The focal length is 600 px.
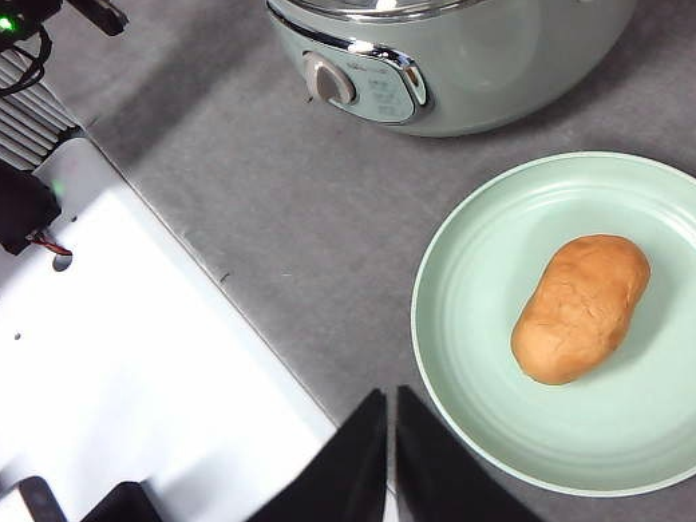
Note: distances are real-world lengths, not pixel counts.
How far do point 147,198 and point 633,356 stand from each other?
388mm

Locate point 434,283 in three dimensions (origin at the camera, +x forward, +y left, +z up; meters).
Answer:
(0.381, -0.055, -0.014)

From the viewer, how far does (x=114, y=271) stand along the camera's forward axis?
499mm

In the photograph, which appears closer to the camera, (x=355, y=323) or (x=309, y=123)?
(x=355, y=323)

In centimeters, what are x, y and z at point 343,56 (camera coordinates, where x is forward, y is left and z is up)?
(35.2, 0.3, 11.8)

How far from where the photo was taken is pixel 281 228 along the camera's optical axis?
1.508 ft

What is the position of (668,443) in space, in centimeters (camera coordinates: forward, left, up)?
(31.4, -17.1, -9.8)

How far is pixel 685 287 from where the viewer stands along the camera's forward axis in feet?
1.118

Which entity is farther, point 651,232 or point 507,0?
point 651,232

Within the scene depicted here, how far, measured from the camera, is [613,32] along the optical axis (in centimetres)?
36.6

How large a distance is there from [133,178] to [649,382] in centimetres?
42.5

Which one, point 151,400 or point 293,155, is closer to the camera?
point 151,400

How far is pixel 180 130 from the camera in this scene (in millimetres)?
529

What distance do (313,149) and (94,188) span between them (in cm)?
20.2

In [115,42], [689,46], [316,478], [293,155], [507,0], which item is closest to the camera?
[316,478]

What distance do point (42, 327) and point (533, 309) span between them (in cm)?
39.0

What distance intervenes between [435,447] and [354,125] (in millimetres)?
396

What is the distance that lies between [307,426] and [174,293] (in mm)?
152

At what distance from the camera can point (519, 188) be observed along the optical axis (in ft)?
1.260

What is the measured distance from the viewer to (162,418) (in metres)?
0.437

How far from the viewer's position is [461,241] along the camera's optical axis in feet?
1.267

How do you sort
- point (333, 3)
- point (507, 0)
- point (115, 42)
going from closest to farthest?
point (507, 0), point (333, 3), point (115, 42)

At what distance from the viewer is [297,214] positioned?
45.9 centimetres
